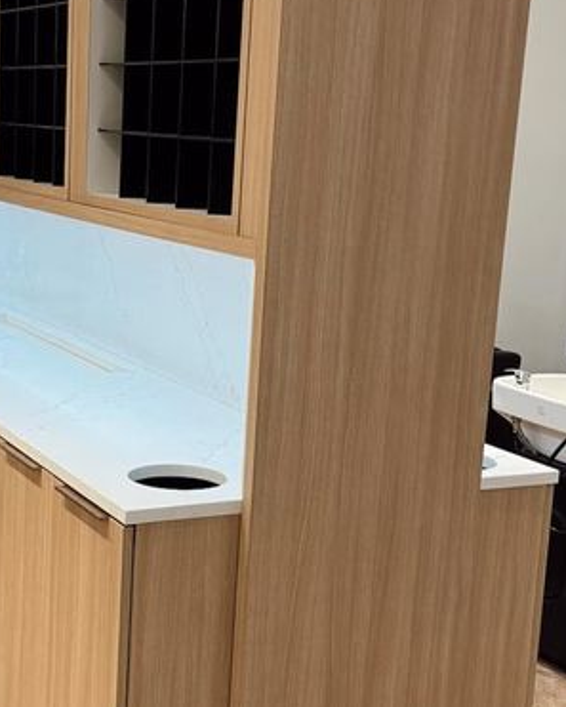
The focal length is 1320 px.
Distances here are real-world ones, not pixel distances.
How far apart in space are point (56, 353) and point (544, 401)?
1600mm

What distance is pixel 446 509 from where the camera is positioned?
9.35 ft

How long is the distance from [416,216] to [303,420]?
0.47 m

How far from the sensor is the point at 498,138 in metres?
2.74

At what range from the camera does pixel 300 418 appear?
2.61 meters

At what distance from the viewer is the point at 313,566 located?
2.71m

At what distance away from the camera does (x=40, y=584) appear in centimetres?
296

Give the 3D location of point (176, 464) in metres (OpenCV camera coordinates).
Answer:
(-0.24, 0.25, 2.95)

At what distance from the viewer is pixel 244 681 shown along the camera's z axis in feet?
8.76

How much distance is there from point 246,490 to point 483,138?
0.86 metres

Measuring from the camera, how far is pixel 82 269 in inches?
183

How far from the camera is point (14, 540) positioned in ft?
10.2

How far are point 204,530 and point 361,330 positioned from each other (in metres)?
0.50

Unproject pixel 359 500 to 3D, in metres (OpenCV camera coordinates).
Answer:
(0.16, 0.30, 2.73)

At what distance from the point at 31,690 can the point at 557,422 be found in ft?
6.62

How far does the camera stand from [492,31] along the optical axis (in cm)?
270

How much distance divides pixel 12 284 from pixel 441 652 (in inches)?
115

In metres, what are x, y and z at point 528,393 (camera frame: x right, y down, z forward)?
(0.81, 0.13, 4.41)
